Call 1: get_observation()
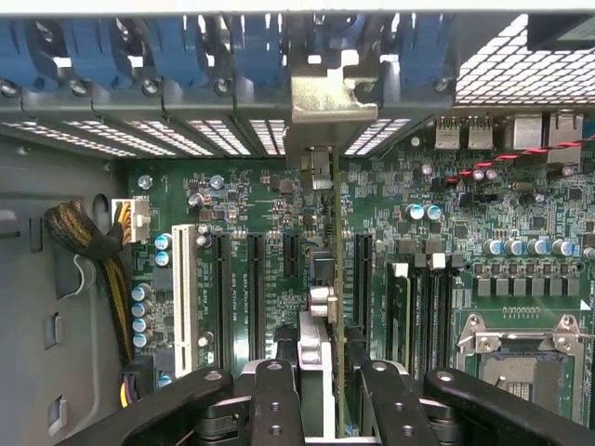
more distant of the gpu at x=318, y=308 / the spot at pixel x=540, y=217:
the spot at pixel x=540, y=217
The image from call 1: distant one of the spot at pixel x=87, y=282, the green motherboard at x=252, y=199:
the green motherboard at x=252, y=199
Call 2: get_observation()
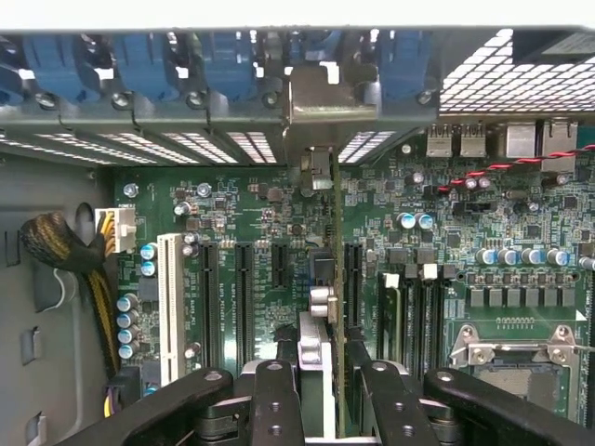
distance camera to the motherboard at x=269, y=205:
21 cm
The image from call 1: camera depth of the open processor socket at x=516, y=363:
21 cm
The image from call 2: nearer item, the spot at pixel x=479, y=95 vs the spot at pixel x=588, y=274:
the spot at pixel x=479, y=95
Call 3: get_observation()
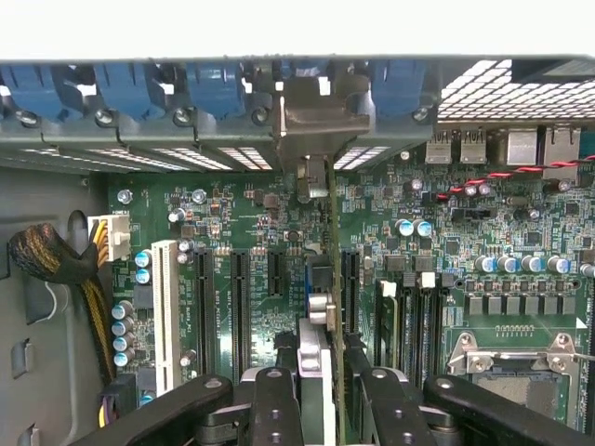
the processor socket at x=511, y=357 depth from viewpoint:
20 cm
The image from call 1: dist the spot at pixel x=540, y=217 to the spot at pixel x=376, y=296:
11 cm
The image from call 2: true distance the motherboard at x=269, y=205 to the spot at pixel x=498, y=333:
15 cm
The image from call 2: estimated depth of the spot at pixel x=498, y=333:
21 cm
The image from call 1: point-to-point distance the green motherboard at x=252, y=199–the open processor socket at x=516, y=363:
18 cm
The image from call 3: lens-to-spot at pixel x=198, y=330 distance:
21 cm
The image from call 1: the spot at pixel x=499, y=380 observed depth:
21 cm
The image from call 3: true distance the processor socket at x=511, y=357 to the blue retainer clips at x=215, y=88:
21 cm
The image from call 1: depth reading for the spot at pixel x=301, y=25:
9 cm
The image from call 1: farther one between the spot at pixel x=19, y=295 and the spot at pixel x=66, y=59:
the spot at pixel x=19, y=295
